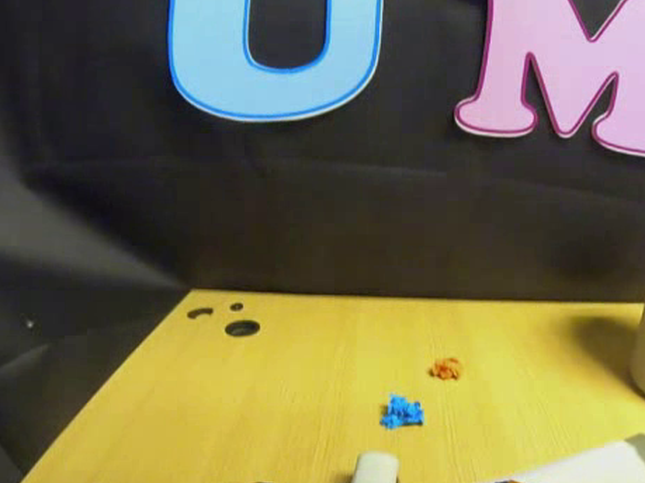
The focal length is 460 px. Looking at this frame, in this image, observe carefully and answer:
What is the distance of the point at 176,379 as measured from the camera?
1.763 feet

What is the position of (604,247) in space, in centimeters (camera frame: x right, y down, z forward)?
(44.7, 0.1, 61.6)

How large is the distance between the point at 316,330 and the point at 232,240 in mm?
203

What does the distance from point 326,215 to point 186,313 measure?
0.31 meters

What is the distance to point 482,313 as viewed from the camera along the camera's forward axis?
0.70 m

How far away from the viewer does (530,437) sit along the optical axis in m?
0.39

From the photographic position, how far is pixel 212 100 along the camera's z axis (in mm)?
563

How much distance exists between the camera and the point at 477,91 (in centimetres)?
53.0

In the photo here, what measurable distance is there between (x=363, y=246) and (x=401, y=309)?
5.79 inches

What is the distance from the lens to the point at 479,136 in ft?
1.85

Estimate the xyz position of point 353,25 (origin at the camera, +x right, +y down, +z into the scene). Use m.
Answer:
(0.029, -0.306, 0.501)

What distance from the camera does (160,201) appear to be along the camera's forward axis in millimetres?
658

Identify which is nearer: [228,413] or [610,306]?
[228,413]

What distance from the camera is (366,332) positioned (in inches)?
25.66

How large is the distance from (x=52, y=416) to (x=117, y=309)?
0.824 feet

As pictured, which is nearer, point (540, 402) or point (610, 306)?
point (540, 402)

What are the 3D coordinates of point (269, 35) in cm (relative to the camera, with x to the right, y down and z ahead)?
(-7.5, -29.8, 51.8)

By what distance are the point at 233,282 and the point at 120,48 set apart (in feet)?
1.50

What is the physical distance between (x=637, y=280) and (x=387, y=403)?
50.5 centimetres

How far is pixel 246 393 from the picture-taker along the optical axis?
50.6 cm
